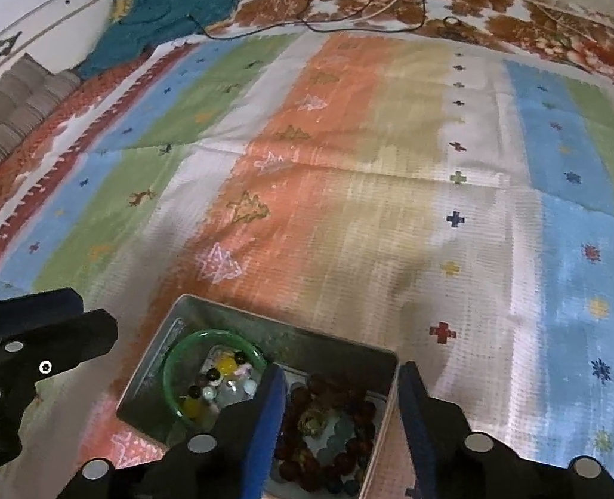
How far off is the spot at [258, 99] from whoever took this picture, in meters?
0.485 m

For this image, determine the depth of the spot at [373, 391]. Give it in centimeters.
21.8 cm

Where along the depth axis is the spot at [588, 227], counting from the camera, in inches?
11.2 in

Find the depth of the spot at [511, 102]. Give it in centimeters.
43.3 cm

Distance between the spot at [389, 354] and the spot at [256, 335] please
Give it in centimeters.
8.7 cm

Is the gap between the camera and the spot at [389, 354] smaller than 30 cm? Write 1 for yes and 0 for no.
1

